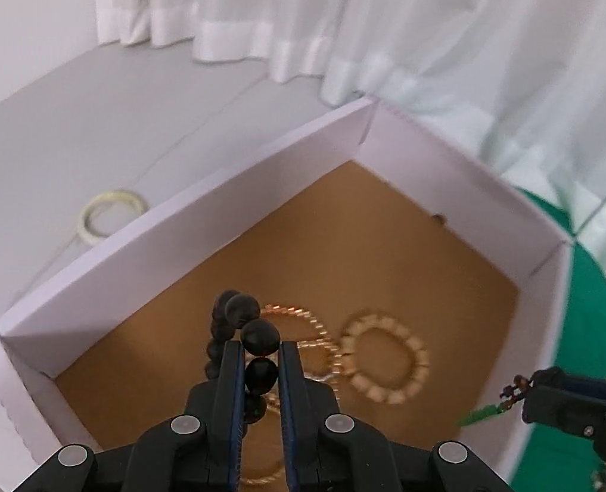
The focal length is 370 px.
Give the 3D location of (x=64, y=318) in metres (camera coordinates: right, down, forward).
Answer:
(-0.160, 0.049, 0.208)

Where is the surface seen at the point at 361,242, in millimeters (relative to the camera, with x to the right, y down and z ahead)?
(63, -4, 392)

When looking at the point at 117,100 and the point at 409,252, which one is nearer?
the point at 409,252

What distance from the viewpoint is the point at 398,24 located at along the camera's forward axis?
1.611 ft

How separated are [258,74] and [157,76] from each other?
18.3 centimetres

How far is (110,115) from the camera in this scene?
46.3cm

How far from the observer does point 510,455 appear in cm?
19.3

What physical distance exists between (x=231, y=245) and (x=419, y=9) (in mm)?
458

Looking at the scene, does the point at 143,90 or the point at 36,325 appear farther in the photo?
the point at 143,90

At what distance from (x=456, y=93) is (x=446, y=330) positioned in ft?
1.27

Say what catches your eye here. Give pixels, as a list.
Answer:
- black bead bracelet (241, 327)

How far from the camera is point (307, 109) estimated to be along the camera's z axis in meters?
0.57

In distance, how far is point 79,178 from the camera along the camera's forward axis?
14.81 inches

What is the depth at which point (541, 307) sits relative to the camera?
314 millimetres

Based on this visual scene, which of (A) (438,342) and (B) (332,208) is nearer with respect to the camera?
(A) (438,342)

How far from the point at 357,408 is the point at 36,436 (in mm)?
235

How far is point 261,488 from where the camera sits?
8.90 inches

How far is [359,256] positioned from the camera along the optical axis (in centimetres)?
37.9
